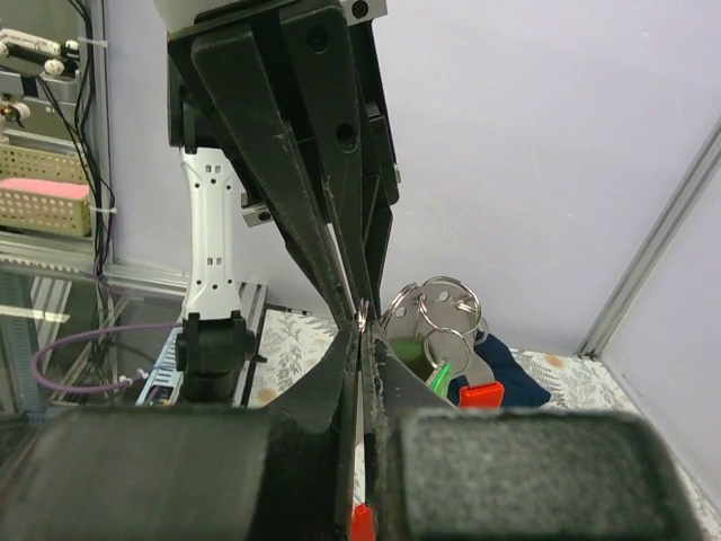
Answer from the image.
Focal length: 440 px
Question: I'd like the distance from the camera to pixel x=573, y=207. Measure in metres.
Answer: 0.824 m

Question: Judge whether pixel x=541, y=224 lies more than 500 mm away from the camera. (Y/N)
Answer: Y

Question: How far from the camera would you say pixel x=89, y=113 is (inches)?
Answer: 26.3 in

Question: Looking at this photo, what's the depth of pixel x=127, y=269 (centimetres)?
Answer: 80.5 cm

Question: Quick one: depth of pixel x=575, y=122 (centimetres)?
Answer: 74.4 cm

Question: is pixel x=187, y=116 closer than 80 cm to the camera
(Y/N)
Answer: Y

